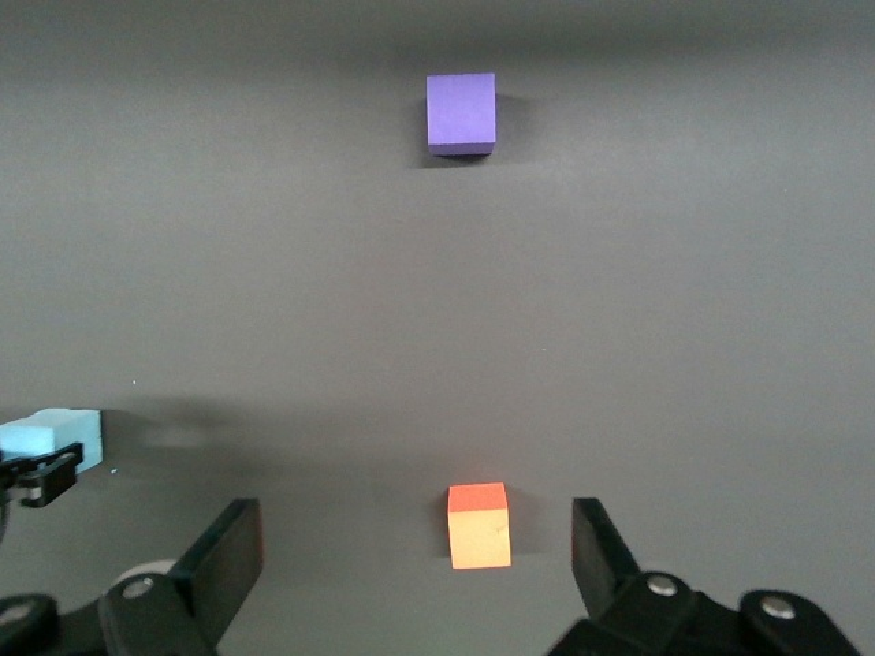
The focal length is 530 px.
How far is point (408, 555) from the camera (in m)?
0.602
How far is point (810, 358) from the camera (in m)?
0.545
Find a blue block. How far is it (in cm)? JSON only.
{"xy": [52, 429], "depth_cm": 50.6}
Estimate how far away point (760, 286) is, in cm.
53.6
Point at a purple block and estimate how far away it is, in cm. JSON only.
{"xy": [460, 101], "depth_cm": 46.9}
